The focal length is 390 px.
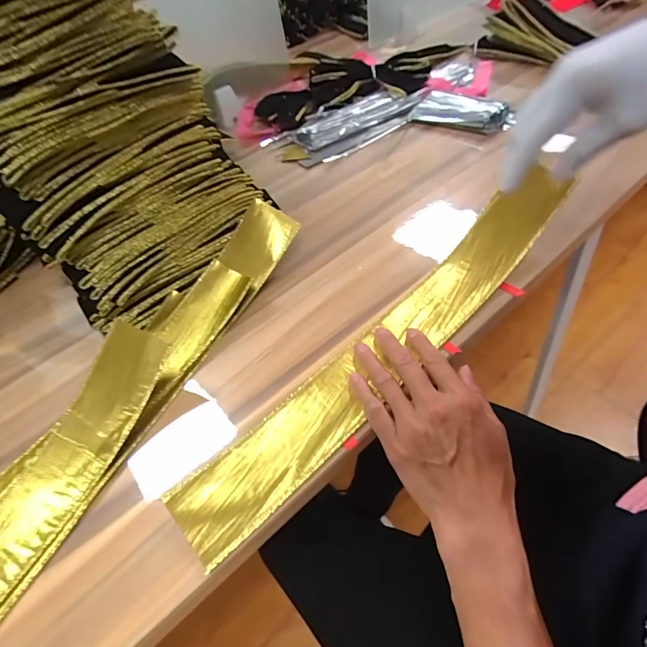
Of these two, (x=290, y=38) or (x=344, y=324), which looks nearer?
(x=344, y=324)

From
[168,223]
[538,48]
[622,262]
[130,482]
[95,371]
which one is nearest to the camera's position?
[130,482]

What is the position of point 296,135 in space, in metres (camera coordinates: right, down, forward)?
(-0.042, -0.300, 0.629)

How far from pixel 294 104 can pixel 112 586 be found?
2.353ft

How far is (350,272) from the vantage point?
41.9cm

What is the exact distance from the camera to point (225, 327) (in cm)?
37.6

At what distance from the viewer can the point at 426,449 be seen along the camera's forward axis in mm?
271

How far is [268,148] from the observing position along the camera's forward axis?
64.7 centimetres

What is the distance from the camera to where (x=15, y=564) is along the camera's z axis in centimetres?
26.9

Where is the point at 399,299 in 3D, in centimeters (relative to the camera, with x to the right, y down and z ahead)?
(7.3, -2.3, 37.8)

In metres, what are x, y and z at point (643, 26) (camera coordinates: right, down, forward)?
(0.214, -0.199, 0.266)

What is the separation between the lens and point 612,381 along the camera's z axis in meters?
1.154

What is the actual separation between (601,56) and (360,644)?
685mm

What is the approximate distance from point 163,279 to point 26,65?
21.3 cm

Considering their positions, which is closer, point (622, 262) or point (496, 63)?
point (496, 63)

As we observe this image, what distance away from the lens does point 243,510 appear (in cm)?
27.2

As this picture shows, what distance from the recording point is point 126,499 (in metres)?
0.294

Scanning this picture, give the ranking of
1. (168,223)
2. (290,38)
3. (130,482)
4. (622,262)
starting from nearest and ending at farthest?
(130,482), (168,223), (290,38), (622,262)

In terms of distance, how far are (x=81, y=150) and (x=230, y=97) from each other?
1.436ft

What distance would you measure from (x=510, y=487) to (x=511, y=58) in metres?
0.777

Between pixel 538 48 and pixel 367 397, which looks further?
pixel 538 48

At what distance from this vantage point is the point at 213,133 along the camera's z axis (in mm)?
452

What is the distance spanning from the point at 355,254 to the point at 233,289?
5.45 inches
